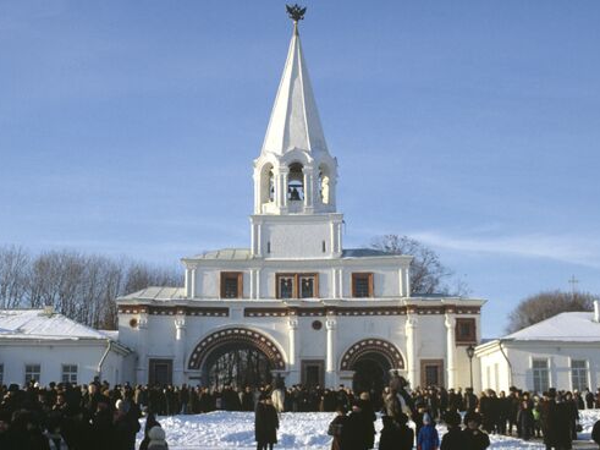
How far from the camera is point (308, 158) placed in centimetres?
4154

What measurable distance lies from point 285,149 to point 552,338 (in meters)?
14.6

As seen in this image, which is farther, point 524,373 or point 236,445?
point 524,373

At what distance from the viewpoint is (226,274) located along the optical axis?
137 feet

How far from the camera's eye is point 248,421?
2831 centimetres

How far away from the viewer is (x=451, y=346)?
4007 centimetres

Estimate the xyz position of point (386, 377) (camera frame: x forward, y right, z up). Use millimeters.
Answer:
(42200, 4059, -7120)

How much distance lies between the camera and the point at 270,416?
1668 cm

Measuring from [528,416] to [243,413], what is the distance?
11.6 m

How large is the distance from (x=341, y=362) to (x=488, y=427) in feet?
50.4

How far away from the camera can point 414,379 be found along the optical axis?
1568 inches

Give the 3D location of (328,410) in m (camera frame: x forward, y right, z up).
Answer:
(32.36, 1.01, -6.65)

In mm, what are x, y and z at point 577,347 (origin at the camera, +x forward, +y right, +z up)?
(37118, 11392, -5044)

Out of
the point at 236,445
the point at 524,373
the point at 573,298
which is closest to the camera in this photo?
the point at 236,445

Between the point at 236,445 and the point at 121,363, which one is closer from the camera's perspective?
the point at 236,445

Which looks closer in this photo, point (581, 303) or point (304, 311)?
point (304, 311)

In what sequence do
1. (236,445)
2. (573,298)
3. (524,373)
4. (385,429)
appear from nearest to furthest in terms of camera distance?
(385,429) < (236,445) < (524,373) < (573,298)

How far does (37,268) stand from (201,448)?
4173 centimetres

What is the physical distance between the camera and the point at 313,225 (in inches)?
1655

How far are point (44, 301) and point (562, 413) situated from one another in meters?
46.4

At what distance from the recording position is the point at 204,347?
40.7m

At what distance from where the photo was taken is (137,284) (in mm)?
63823

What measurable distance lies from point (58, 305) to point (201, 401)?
27.5m
